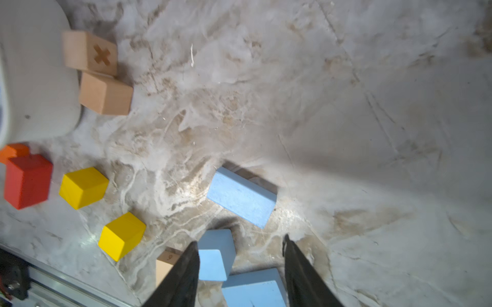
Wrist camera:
Q1. gripper to the yellow cube at (122, 233): go left or go right?
A1. Left

Q2. How far forward until the jaws are level with the yellow cube at (122, 233) in centimetres?
A2. Approx. 6.6 centimetres

Q3. From fingertips to the blue block at (243, 197), what's the distance in centimetres?
A3. Approx. 6.1 centimetres

